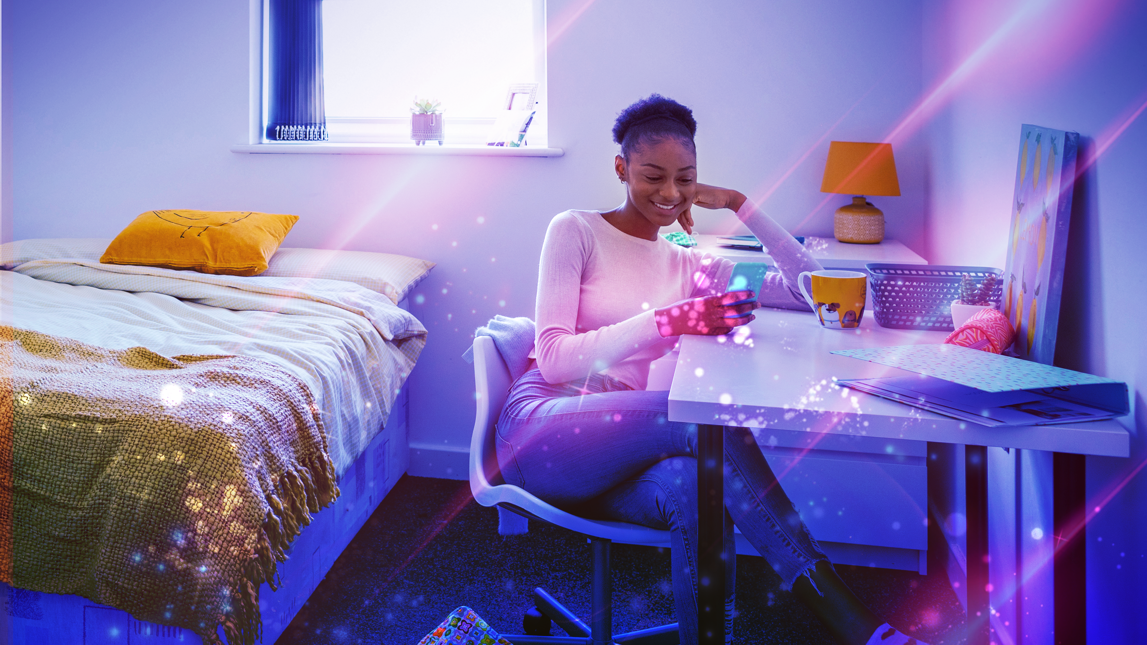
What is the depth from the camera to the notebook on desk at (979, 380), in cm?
89.4
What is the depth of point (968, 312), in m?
1.32
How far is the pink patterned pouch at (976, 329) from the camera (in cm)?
118.2
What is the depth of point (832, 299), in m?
1.39
